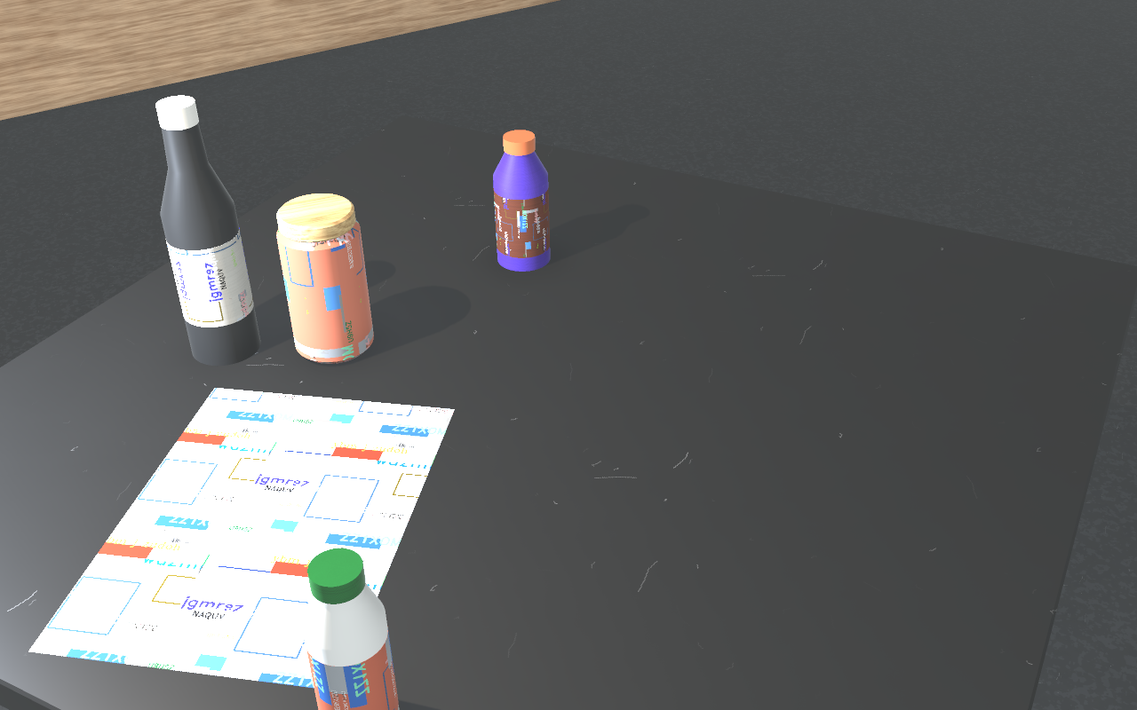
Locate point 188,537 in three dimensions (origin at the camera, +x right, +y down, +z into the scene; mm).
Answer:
(-274, 132, 864)

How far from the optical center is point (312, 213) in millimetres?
988

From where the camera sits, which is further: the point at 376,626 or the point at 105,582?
the point at 105,582

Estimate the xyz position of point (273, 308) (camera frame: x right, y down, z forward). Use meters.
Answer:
(-0.277, -0.044, 1.124)

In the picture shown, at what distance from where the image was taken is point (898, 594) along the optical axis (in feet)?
2.65

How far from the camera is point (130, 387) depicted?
40.21 inches

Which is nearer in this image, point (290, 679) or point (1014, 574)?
point (290, 679)

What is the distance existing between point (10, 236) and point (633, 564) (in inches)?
98.10

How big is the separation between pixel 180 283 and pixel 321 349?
0.421ft

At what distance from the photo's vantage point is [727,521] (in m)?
0.87

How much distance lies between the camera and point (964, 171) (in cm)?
307.9

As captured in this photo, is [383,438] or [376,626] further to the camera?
[383,438]

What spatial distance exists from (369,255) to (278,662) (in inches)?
20.95

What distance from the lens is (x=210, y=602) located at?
31.91 inches

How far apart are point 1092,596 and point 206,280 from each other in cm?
145.4

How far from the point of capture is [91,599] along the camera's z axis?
2.671 feet

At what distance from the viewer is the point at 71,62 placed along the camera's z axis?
11.436 ft

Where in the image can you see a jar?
[324,278]
